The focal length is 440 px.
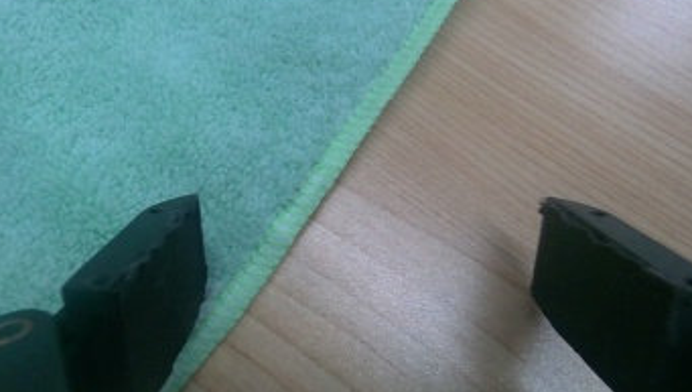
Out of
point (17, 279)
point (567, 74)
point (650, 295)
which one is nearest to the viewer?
point (650, 295)

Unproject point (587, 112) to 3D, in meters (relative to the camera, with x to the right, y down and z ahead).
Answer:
(0.068, -0.024, 0.127)

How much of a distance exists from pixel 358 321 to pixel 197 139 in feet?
0.184

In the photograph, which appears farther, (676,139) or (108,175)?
(676,139)

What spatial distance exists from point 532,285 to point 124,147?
0.100 m

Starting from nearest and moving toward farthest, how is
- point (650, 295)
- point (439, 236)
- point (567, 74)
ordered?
point (650, 295) < point (439, 236) < point (567, 74)

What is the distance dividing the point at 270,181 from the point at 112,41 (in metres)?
0.056

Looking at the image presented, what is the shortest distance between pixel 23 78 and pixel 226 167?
0.056m

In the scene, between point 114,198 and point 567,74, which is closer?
point 114,198

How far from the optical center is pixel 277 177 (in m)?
0.111

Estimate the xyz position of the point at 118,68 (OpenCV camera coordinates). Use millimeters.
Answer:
(-57, -32, 108)

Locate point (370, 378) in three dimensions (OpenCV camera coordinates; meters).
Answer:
(0.005, 0.040, 0.097)

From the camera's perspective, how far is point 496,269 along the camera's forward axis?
10.8 cm

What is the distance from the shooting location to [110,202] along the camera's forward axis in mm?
94

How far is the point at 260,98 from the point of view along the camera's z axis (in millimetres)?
106

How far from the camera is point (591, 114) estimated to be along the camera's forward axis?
12.6cm

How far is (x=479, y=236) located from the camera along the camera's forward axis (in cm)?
11.1

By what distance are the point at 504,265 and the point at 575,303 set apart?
29 millimetres

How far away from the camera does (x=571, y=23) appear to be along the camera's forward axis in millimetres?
138

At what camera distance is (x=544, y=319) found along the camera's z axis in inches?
4.11

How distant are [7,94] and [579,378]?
0.149 m

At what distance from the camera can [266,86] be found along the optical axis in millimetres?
108

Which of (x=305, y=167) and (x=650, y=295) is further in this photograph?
(x=305, y=167)
